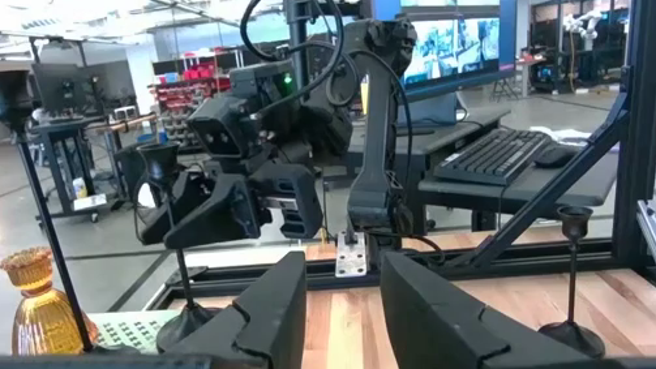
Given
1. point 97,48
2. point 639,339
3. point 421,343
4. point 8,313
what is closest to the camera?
point 421,343

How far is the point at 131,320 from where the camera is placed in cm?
39.9

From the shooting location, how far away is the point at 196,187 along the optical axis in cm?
37.7

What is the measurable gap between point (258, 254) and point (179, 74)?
4.652 metres

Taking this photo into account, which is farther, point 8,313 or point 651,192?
point 8,313

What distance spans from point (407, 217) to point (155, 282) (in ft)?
7.771

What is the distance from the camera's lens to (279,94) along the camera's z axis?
0.421m

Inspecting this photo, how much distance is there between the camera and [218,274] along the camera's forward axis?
29.29 inches

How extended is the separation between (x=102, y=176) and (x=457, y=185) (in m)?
4.138

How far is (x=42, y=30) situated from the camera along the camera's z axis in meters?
4.492

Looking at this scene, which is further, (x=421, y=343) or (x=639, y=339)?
(x=639, y=339)

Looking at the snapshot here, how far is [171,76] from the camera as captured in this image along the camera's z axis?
491.1 cm

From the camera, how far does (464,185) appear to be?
2.936 ft

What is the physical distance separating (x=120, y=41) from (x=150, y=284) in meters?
3.343

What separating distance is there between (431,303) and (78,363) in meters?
0.058

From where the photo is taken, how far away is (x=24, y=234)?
142.97 inches

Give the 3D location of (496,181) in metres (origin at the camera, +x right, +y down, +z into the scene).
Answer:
(0.336, -0.005, 0.864)

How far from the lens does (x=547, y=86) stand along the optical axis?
493.2cm

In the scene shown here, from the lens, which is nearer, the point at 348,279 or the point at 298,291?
the point at 298,291

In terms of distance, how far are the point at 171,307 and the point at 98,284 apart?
240.0cm

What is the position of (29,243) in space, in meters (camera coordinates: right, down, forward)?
(-2.535, 0.498, 3.416)

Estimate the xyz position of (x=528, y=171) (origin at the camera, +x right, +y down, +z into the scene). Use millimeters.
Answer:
(429, -27, 926)

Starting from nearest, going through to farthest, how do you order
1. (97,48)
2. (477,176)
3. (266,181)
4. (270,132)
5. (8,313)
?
(266,181) < (270,132) < (477,176) < (8,313) < (97,48)
